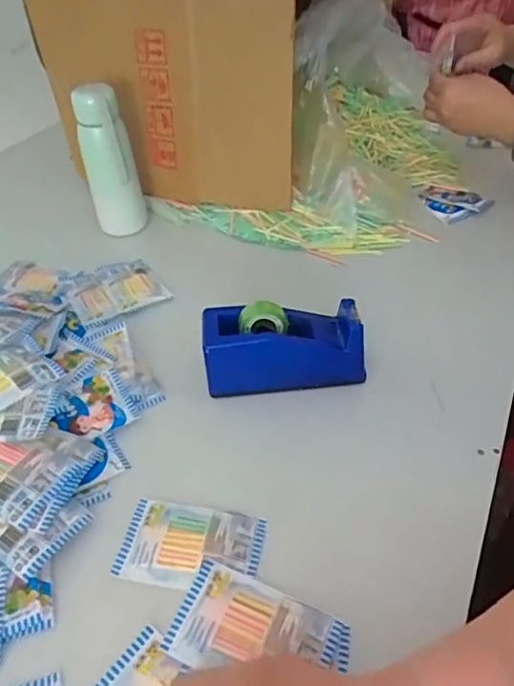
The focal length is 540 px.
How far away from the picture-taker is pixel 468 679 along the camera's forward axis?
250 mm

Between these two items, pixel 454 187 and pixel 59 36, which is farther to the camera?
pixel 454 187

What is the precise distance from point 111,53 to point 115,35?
0.02m

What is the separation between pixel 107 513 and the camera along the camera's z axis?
16.81 inches

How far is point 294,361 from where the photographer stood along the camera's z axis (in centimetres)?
48.9

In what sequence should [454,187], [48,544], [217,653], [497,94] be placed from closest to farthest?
1. [217,653]
2. [48,544]
3. [497,94]
4. [454,187]

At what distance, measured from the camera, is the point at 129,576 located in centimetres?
38.4

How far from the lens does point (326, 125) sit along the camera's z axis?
2.190ft

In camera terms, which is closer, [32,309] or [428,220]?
[32,309]

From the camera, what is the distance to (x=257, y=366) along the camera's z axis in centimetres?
48.7

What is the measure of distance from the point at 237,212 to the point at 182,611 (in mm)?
502

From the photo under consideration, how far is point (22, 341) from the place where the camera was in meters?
0.50

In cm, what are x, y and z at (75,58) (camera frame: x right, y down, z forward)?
(-23.6, -37.1, 70.0)

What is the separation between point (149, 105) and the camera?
2.290 ft

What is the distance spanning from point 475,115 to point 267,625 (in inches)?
25.30

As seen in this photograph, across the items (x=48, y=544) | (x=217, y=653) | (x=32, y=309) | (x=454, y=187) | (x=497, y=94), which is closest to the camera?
(x=217, y=653)

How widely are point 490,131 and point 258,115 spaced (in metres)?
0.32

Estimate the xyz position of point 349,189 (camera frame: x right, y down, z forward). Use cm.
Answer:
(11.5, -19.2, 67.1)

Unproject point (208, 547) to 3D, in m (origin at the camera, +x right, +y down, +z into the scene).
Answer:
(-0.035, 0.150, 0.393)

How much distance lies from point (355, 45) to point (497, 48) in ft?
0.66

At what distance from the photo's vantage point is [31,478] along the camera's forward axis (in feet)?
1.36

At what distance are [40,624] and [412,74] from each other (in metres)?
0.84

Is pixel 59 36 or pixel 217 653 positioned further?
pixel 59 36
